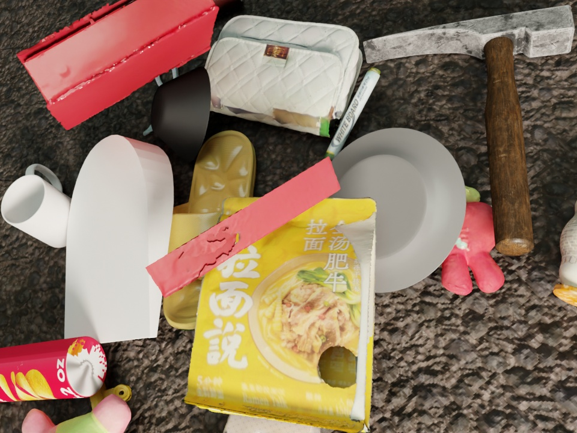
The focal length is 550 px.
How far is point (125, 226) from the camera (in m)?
0.67
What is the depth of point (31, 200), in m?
0.74
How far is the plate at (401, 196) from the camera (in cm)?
58.6
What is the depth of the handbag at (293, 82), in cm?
70.6
